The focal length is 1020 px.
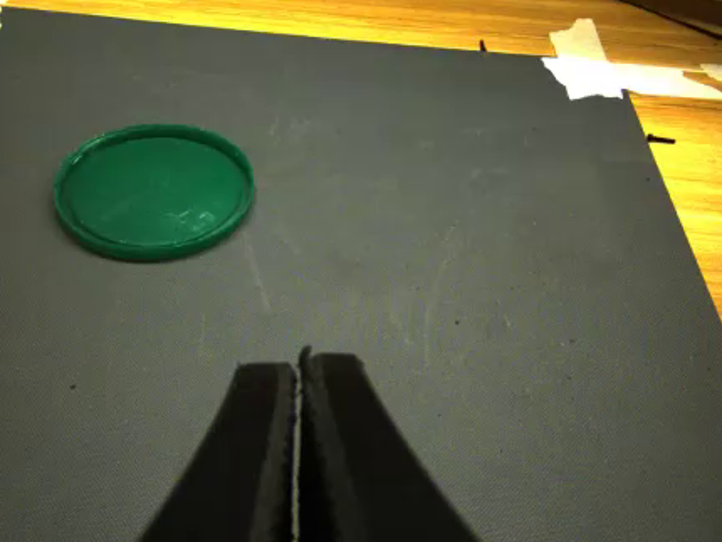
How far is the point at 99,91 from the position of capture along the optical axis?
49.1 cm

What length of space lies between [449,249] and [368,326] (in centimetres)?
6.4

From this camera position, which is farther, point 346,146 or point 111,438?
point 346,146

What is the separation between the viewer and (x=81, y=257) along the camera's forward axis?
396 mm

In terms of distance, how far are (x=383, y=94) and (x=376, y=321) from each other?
0.541ft

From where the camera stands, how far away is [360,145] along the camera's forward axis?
480mm

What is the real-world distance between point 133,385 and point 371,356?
8.7 centimetres

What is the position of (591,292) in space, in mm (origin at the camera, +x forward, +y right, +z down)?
(414, 92, 9)

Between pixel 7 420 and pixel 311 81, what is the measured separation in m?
0.250

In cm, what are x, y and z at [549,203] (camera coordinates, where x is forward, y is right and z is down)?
(45.5, 8.3, -2.9)

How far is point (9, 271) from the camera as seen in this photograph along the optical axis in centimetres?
38.5

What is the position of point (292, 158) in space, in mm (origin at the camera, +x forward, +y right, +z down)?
(468, -31, -52)

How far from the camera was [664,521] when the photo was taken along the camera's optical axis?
12.94 inches

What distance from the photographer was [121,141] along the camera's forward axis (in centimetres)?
46.0

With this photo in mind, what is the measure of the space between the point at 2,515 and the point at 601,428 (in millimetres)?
200

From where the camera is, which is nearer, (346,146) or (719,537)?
(719,537)

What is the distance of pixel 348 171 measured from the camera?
18.29 inches

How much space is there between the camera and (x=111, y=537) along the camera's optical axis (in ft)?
0.995

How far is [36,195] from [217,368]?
0.425 ft

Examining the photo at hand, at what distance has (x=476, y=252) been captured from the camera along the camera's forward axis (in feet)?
1.411
